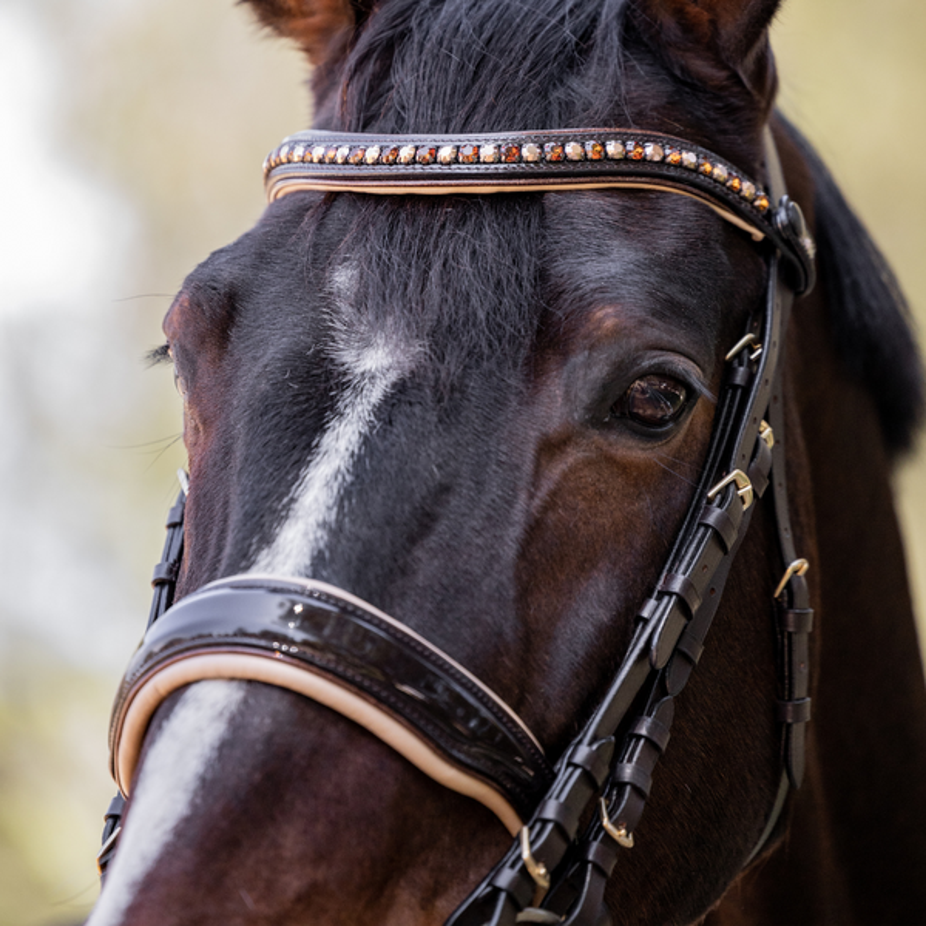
How much jaw opening does the patent leather noseband at 341,681 require? Reply in plain English.
=> Just about 1.8 in.
What is the longest dimension of the brass buckle at 534,865? Reply in plain English.
=> 1.1 in, roughly.
What distance separates the brass buckle at 534,865 from the camera? Reply in plain English.
=> That's 23.7 in.
